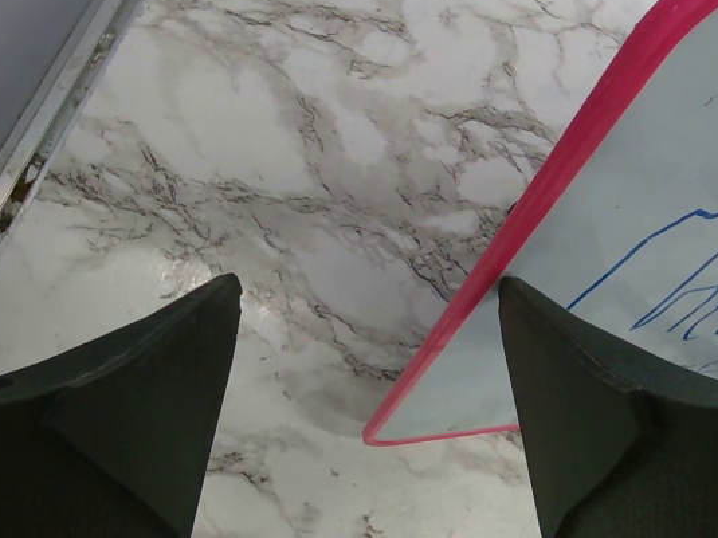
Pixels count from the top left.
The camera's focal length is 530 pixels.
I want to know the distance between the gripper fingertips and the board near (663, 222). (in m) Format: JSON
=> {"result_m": 0.081}
